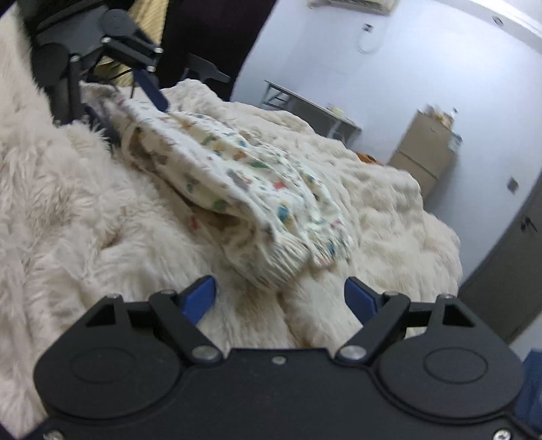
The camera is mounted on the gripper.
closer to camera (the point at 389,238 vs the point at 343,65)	the point at 389,238
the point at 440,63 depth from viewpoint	5.1 ft
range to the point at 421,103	5.7 ft
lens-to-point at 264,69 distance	8.1 ft
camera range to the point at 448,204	5.6 ft
